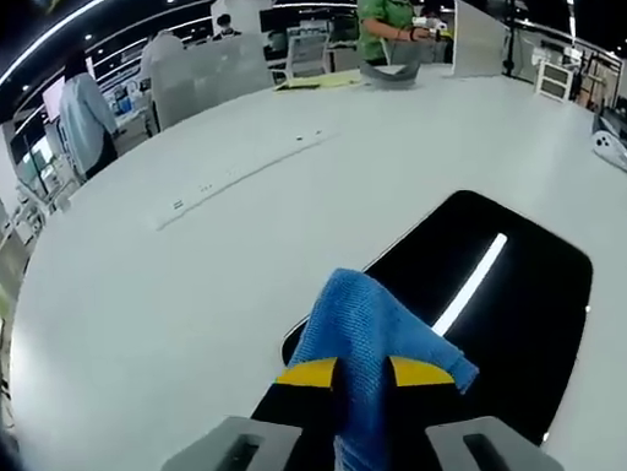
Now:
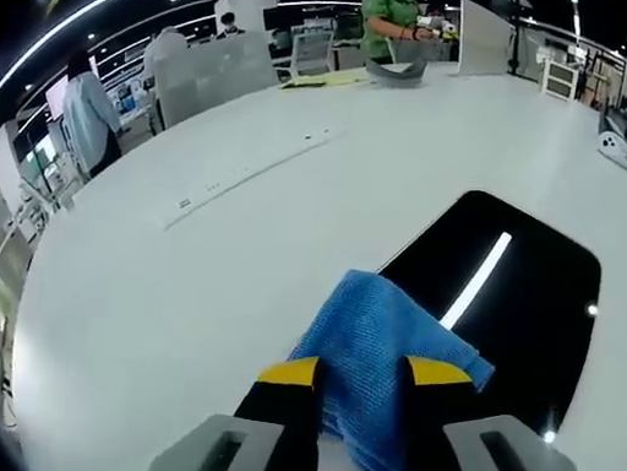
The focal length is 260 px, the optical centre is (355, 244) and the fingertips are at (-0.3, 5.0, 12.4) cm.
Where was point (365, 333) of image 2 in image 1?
[352, 332]
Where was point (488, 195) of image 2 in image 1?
[477, 195]
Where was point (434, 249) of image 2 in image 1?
[422, 248]
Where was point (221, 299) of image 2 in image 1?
[212, 299]
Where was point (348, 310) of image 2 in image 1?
[336, 310]
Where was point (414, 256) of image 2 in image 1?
[402, 255]
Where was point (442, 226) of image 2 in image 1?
[431, 225]
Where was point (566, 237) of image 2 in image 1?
[558, 238]
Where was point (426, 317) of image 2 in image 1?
[410, 317]
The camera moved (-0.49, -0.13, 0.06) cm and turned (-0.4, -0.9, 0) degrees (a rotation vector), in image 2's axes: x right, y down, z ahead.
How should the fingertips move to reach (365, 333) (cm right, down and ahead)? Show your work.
In image 1: (352, 332)
Lens distortion: small
Corrected for the turn = (352, 332) rotated by (0.4, 0.9, 0) degrees = (356, 330)
Disparity in x = 356 - 365 = -9 px, too small to triangulate
Estimated depth ≈ 12.1 cm
Right of the camera ≈ 0.5 cm
Down from the camera ≈ 4.3 cm
From the fingertips = (right, down, depth) - fingertips = (0.5, 4.3, 12.1) - (-0.3, 5.0, 12.4) = (0.8, -0.7, -0.3) cm
Between the fingers? yes
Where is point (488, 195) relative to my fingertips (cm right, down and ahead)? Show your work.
In image 1: (477, 195)
Lens distortion: too large to triangulate
Estimated depth ≈ 22.8 cm
Right of the camera ≈ 13.0 cm
Down from the camera ≈ -4.8 cm
From the fingertips = (right, down, depth) - fingertips = (13.0, -4.8, 22.8) - (-0.3, 5.0, 12.4) = (13.3, -9.8, 10.4) cm
Between the fingers? no
